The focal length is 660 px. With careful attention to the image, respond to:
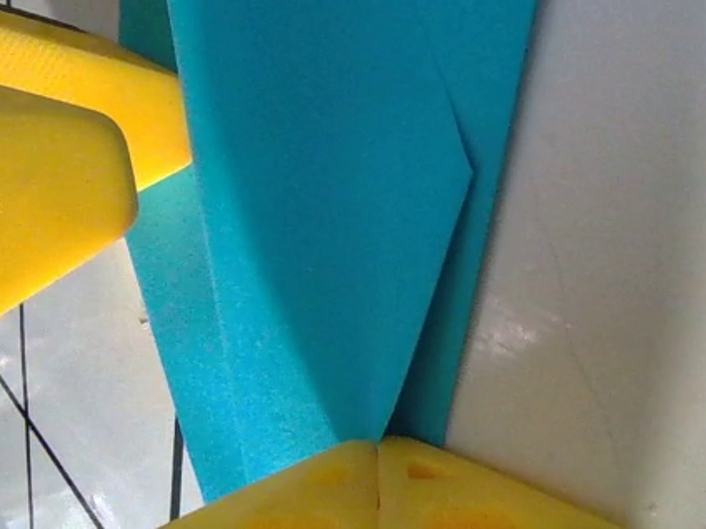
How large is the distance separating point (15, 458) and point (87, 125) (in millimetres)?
223

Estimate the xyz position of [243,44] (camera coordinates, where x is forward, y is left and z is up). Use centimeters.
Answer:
(8.4, 1.4, 2.9)

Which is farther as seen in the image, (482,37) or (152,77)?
(152,77)

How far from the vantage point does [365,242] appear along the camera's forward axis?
3.31 inches

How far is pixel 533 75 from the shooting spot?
69 mm

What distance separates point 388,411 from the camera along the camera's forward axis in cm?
9.1

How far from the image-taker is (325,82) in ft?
0.265

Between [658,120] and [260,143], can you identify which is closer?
[658,120]

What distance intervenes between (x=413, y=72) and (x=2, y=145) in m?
0.046

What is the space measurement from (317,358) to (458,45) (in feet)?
0.153

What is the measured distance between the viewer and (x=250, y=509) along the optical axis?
0.073 meters

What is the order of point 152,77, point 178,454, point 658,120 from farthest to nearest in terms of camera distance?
1. point 178,454
2. point 152,77
3. point 658,120

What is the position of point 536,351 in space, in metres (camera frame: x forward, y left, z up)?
(0.076, -0.021, -0.010)

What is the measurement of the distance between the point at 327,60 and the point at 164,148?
0.155 feet

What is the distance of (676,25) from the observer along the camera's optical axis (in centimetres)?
5.8

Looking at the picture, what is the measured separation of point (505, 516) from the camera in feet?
0.233

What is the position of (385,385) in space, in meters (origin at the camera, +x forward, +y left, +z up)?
(0.089, -0.004, -0.016)

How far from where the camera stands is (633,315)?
6.6 cm

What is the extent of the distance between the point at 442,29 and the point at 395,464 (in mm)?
52

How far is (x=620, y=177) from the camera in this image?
0.064 m

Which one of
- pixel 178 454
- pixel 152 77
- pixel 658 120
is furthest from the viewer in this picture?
pixel 178 454

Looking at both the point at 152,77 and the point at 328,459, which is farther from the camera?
the point at 152,77
